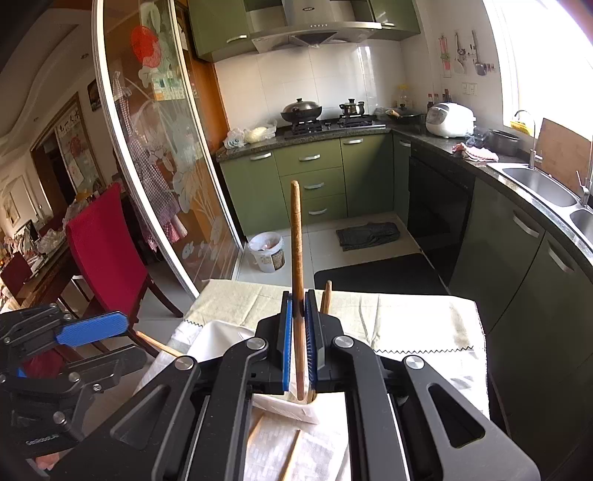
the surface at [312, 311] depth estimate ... 9.9 cm
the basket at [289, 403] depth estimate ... 14.8 cm
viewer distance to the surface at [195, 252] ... 108.7 cm
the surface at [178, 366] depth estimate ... 6.2 cm
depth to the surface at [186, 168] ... 111.1 cm
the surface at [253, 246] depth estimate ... 158.4 cm
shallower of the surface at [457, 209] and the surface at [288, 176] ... the surface at [457, 209]
